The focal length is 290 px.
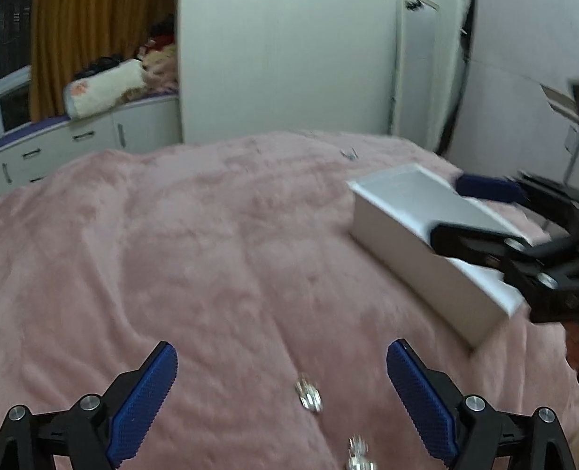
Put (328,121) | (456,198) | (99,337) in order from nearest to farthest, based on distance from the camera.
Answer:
(99,337)
(456,198)
(328,121)

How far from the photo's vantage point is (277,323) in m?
0.314

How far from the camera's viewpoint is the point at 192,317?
0.290 metres

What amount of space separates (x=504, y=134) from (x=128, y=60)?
2216 mm

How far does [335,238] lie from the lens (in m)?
0.457

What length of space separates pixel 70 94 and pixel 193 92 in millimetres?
719

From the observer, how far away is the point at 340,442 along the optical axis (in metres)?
0.211

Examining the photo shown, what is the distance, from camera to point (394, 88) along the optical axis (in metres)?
1.506

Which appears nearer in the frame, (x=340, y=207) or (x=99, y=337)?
(x=99, y=337)

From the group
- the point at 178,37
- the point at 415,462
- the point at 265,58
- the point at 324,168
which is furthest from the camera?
the point at 265,58

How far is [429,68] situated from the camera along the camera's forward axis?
1515 millimetres

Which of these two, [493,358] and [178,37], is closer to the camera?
[493,358]

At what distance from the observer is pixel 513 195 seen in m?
0.164

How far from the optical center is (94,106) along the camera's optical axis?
111.9 centimetres

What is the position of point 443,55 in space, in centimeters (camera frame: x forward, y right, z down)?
(148.5, 105.2, -126.6)

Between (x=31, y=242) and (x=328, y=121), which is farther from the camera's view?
(x=328, y=121)

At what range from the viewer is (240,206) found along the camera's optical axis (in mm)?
502

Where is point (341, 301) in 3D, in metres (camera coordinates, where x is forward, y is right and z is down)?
(0.347, 0.065, 0.082)

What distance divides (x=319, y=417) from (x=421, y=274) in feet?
0.766

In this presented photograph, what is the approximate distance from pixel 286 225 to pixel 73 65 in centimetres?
196.4

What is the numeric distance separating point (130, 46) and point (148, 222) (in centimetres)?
163.9

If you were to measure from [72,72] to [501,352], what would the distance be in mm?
2320

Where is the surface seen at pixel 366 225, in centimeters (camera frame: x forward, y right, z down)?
(43.3, 11.8, -1.5)
